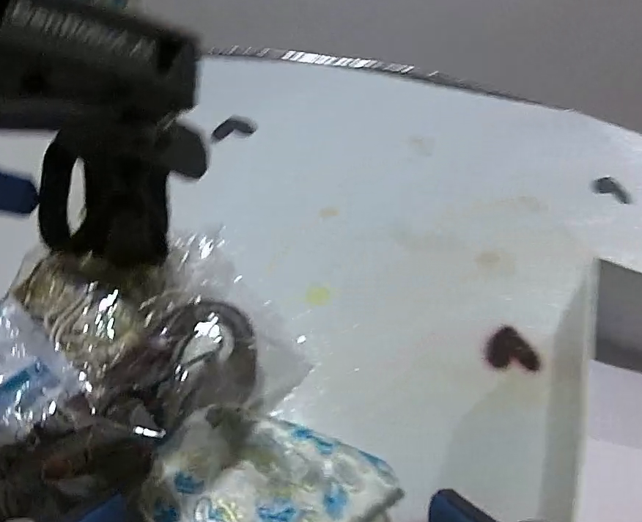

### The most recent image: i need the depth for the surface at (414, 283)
About 26.9cm

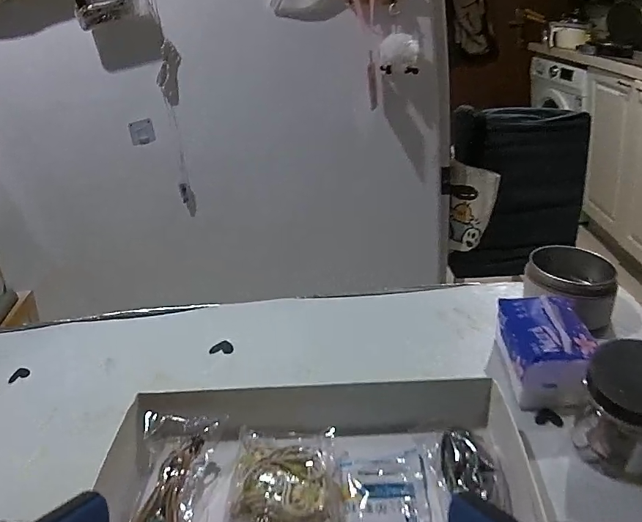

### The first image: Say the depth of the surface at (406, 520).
About 18.7cm

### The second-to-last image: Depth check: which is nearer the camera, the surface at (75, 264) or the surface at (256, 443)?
The surface at (256, 443)

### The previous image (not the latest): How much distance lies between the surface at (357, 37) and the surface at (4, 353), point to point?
About 96.6cm

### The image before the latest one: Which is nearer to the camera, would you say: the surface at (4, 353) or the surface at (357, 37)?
The surface at (4, 353)

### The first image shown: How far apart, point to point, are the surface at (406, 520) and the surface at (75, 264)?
About 17.3cm

